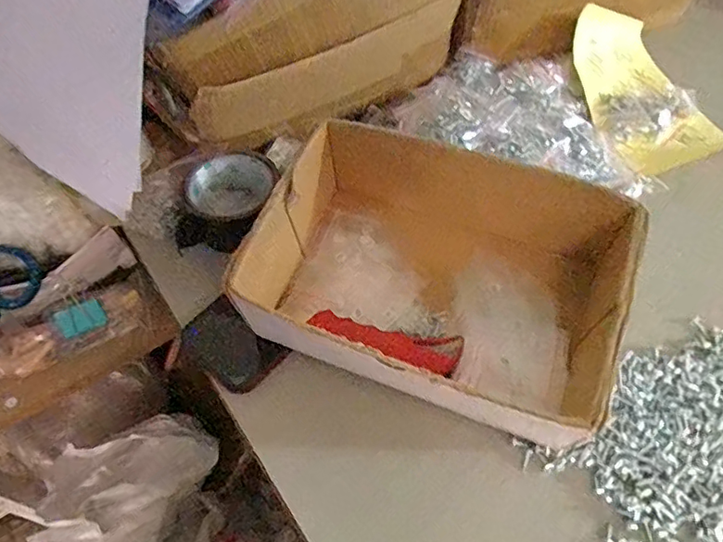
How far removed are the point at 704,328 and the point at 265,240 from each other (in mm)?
359

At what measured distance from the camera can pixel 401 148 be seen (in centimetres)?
46.8

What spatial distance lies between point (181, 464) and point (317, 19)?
1.849ft

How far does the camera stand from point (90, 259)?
550 mm

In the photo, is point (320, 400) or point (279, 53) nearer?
point (320, 400)

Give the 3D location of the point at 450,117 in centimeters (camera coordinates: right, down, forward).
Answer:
(8.4, -14.7, 52.1)

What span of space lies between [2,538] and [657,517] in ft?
3.273

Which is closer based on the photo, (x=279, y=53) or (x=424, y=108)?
(x=279, y=53)

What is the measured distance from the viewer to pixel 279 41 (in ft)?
1.527

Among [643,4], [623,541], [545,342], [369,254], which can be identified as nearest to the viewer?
[623,541]

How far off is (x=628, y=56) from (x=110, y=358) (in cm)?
68.3

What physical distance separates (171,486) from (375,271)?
0.450 m

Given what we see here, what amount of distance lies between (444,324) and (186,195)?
28.0cm

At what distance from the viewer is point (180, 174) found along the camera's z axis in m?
0.527

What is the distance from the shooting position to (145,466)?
704mm

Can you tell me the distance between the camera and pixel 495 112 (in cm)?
53.6

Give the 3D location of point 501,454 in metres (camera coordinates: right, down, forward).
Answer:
(0.101, 0.133, 0.393)

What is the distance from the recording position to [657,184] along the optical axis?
53.2cm

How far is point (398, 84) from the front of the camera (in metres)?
0.609

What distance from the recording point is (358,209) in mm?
479

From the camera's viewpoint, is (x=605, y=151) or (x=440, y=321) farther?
(x=605, y=151)

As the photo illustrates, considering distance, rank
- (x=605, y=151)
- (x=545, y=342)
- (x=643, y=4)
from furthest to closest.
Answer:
(x=643, y=4), (x=605, y=151), (x=545, y=342)

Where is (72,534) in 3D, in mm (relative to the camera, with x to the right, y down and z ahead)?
(-349, 318, 648)
